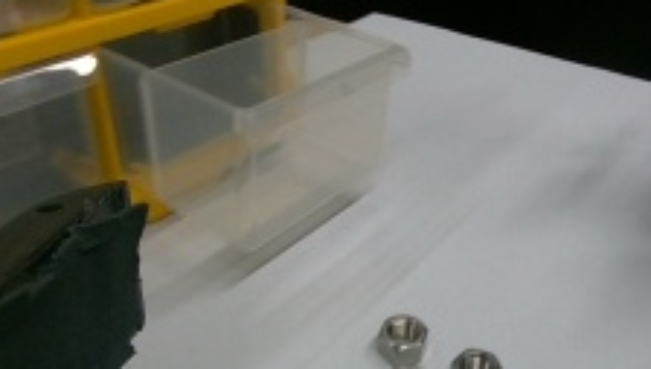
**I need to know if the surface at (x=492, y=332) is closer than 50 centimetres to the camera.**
Yep

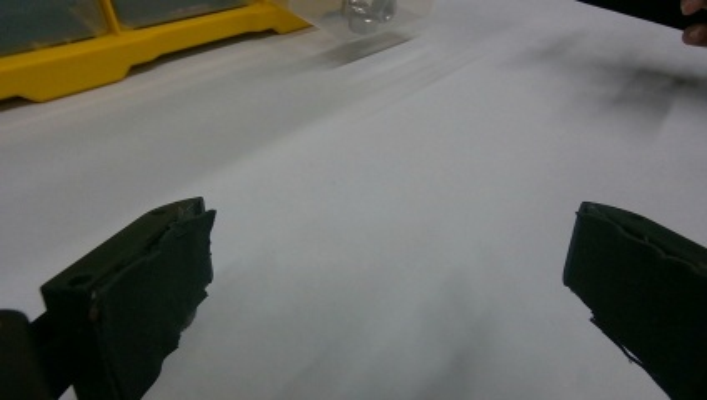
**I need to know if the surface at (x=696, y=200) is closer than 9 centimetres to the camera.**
Nope

